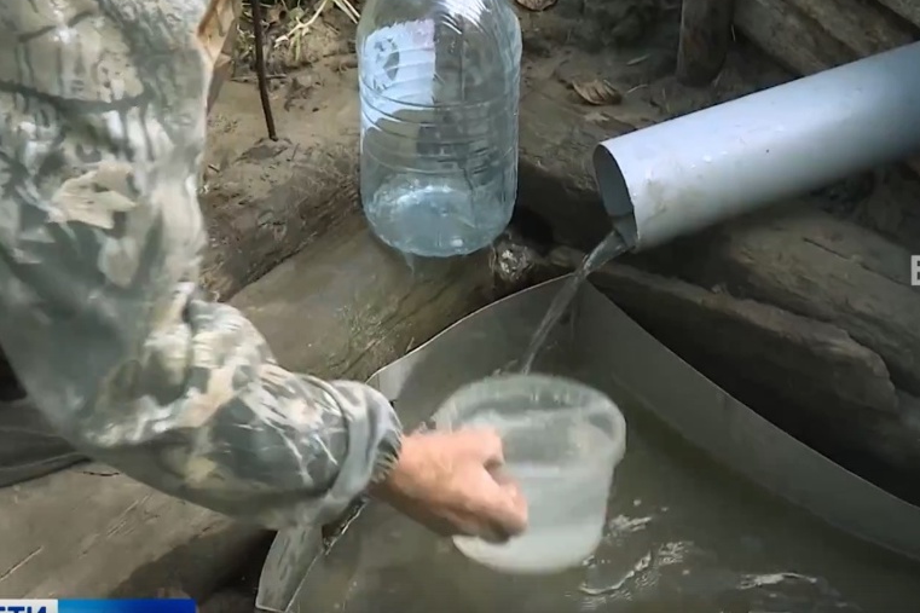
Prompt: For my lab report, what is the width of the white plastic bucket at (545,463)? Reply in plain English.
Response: The true width of the white plastic bucket at (545,463) is 16.4 centimetres.

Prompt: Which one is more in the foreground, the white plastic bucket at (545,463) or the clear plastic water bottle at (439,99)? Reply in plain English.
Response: Comparing how far the white plastic bucket at (545,463) and the clear plastic water bottle at (439,99) are from the camera, the nearer is the white plastic bucket.

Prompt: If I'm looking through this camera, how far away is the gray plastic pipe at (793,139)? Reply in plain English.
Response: In this image, the depth of the gray plastic pipe at (793,139) is roughly 161.8 centimetres.

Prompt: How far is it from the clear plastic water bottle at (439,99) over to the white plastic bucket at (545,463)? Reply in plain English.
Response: A string stretched from the clear plastic water bottle at (439,99) to the white plastic bucket at (545,463) would measure 45.2 centimetres.

